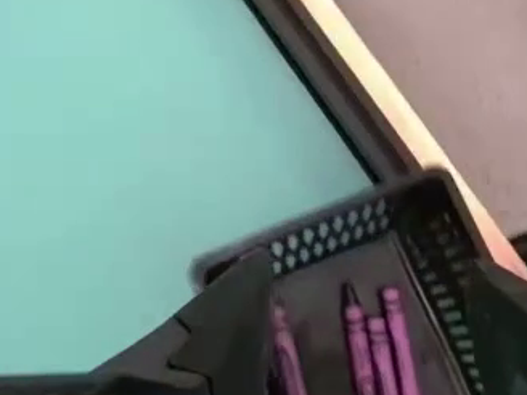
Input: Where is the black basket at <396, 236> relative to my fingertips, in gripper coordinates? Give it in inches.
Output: Right: 0.9in, down: 2.1in, forward: 5.4in
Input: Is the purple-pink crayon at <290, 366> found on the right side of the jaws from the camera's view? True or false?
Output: False
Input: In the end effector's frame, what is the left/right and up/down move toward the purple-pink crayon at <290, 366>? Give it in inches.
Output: Left: 1.1in, down: 3.7in
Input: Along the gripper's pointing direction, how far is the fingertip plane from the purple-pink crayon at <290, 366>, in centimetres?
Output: 8.9cm
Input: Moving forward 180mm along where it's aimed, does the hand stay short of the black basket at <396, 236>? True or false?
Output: False
